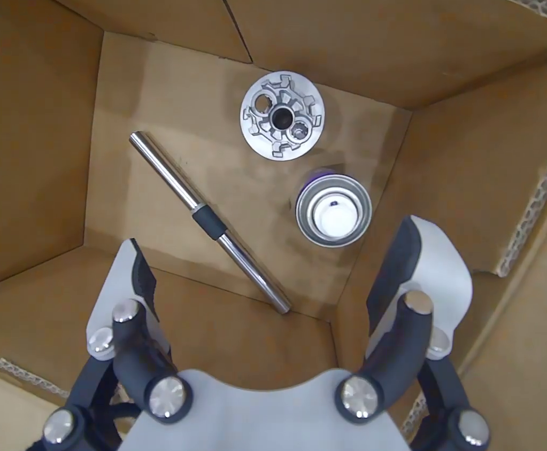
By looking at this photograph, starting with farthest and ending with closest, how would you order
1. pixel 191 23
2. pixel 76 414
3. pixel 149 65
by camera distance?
1. pixel 149 65
2. pixel 191 23
3. pixel 76 414

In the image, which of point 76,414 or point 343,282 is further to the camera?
point 343,282

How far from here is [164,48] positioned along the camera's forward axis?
0.731 feet

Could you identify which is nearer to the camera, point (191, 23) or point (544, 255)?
point (544, 255)

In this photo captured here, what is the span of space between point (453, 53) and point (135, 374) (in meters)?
0.175

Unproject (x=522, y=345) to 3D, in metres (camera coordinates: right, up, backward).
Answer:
(0.093, -0.046, -0.092)

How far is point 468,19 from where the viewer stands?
85 mm

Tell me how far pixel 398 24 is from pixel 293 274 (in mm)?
217

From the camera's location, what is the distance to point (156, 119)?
24.1 cm

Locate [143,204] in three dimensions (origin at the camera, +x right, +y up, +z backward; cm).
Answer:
(-13.5, 1.8, -26.5)

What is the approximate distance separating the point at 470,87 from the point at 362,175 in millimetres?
108

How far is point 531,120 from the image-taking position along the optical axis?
96 mm

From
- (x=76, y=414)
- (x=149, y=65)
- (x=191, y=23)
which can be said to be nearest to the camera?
(x=76, y=414)

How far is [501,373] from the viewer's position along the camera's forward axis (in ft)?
0.320

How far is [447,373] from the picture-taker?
0.252ft

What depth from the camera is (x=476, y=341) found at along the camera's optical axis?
105 mm

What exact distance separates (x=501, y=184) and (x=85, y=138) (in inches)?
12.67

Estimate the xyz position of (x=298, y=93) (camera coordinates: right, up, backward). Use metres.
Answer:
(0.016, 0.089, -0.173)

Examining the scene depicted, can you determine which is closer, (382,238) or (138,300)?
(138,300)

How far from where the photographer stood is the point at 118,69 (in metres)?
0.231

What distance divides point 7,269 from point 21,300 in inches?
1.47

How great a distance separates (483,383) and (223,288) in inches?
8.83

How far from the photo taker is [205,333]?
219mm
